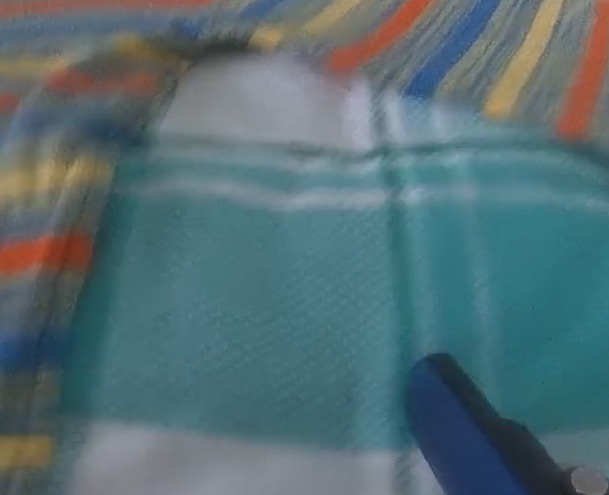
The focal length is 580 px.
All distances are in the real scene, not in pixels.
Please determine how far apart point (471,266) and point (526,269) are. Round it. Answer: approx. 2cm
Need to know if point (407,460) is further from the camera than point (305,117). Answer: nope
What distance is there between point (305,117) and point (407,460)? Round it. Answer: approx. 12cm
If I drew a straight line from point (226,128) to point (125,255), how long would it be? Round it. Answer: approx. 6cm
In this picture, how far from the camera is point (125,255)? Round it. Answer: approx. 16cm
Find which of point (226,128) and point (526,269) lies farther from the camera. Answer: point (226,128)
